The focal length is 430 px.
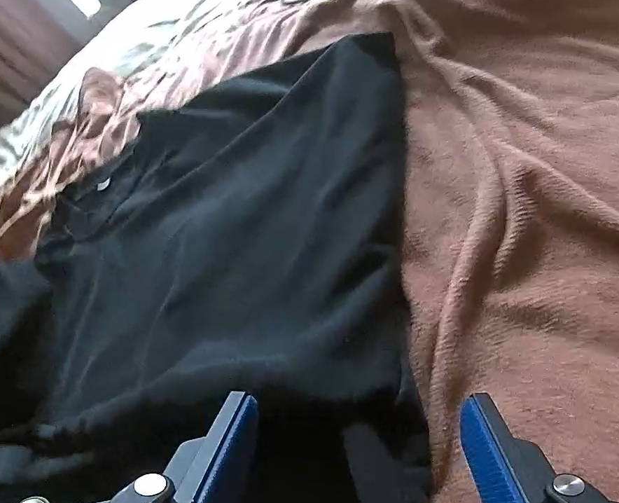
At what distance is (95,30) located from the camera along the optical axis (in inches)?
51.10

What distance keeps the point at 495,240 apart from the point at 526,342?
0.044 meters

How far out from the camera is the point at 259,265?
0.221 meters

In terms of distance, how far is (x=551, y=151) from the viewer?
0.574 feet

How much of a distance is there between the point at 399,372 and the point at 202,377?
0.255 ft

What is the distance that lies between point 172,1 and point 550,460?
3.599 feet

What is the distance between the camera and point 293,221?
0.744 feet

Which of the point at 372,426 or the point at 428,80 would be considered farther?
the point at 428,80

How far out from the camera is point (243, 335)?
0.648ft

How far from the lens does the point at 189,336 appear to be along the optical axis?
0.706 ft

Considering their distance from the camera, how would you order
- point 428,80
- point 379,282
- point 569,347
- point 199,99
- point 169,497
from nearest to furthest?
point 169,497
point 569,347
point 379,282
point 428,80
point 199,99

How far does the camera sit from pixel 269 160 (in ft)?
0.877

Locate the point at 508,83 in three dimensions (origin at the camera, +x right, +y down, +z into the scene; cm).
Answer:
(10.4, -9.4, 21.5)

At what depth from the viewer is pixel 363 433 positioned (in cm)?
14.4

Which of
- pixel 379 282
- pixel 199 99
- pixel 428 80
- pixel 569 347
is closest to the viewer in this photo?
pixel 569 347

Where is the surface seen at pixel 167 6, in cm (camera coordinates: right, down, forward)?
(-32.9, -55.3, 86.8)

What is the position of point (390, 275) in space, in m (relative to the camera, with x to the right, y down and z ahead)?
(0.033, 0.010, 0.183)

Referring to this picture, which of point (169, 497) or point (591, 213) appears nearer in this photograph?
point (169, 497)

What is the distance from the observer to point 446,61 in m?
0.242

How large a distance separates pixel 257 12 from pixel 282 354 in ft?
1.565

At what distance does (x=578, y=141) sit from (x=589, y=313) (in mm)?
84

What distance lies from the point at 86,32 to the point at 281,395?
5.242 feet
